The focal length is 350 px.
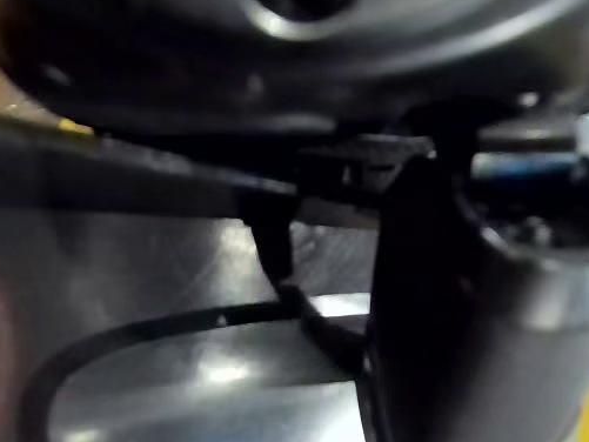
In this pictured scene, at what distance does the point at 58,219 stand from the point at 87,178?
0.059ft

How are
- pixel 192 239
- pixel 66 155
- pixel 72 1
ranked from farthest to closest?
1. pixel 192 239
2. pixel 66 155
3. pixel 72 1

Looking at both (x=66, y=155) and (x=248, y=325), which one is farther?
(x=248, y=325)

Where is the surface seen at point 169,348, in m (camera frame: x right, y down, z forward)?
(-0.034, 0.035, 0.095)

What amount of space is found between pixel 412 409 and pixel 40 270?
8.7 cm

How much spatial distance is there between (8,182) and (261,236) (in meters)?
0.055

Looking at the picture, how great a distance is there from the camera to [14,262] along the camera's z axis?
0.081 m

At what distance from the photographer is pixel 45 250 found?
0.083 meters

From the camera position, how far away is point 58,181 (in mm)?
71

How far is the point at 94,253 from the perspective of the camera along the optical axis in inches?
3.35

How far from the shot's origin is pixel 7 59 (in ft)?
0.171

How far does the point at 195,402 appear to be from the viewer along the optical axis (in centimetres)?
9.8

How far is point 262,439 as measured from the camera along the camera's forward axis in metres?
0.101

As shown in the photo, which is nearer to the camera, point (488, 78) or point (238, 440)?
point (488, 78)

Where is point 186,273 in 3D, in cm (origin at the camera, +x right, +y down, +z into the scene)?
(-2.8, 1.4, 8.9)

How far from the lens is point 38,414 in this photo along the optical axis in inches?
3.56

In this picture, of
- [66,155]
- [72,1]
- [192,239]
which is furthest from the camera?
[192,239]

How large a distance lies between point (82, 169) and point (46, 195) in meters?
0.013

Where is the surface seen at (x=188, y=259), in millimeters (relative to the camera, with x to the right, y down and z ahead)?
(-27, 10, 89)

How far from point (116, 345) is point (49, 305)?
0.019 meters

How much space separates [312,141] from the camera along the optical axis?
0.209 ft

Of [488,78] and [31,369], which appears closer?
[488,78]
